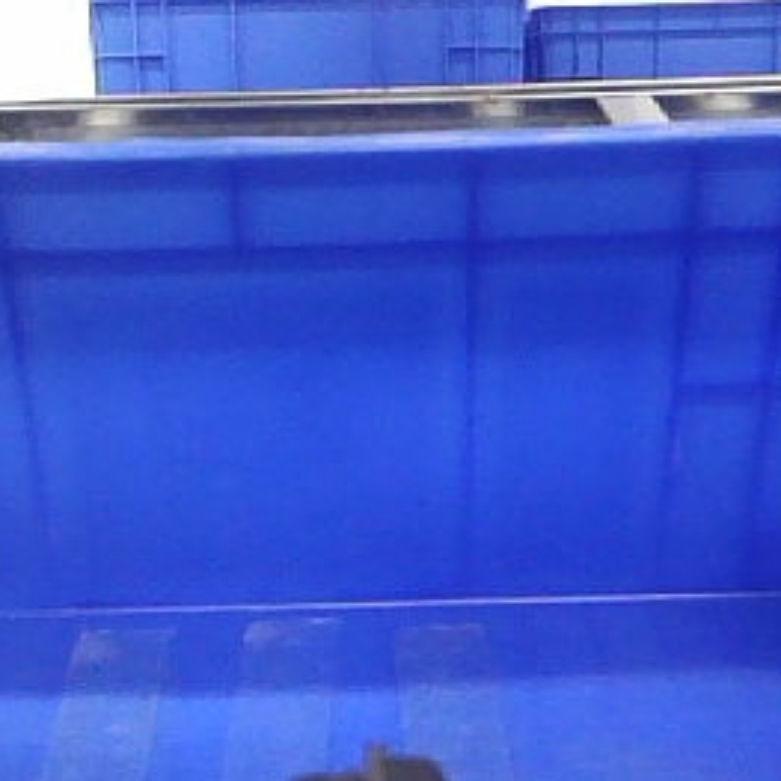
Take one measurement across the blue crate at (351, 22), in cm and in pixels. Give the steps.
Physical size ~ 36.6 cm
Opposite edges: (94, 31), (525, 20)
Size in pixels = sqrt((525 - 94)**2 + (31 - 20)**2) = 431 px
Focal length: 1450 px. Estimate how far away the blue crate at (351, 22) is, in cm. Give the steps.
Distance = focal length * physical size / size in pixels = 1450 * 36.6 / 431 = 123.1 cm
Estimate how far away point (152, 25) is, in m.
1.242
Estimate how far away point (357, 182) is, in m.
0.408
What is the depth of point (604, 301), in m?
0.425
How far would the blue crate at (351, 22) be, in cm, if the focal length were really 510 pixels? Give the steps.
Distance = focal length * physical size / size in pixels = 510 * 36.6 / 431 = 43.3 cm
